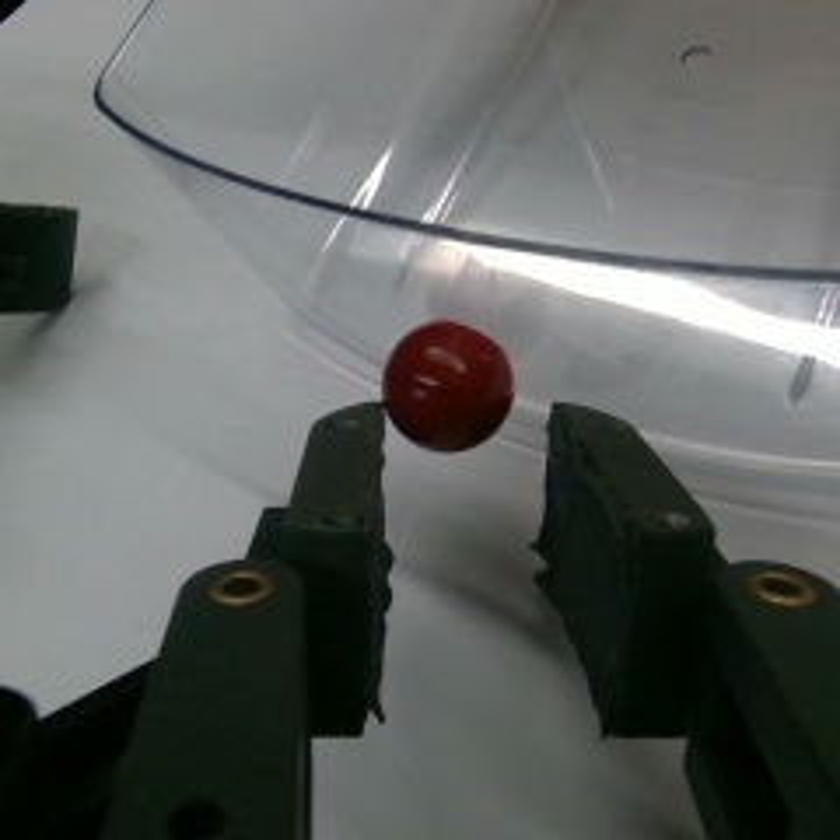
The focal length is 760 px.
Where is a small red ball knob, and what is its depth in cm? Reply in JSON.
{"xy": [446, 383], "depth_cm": 8.8}
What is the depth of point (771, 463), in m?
0.116
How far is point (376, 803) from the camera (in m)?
0.106
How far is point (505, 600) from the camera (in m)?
0.116
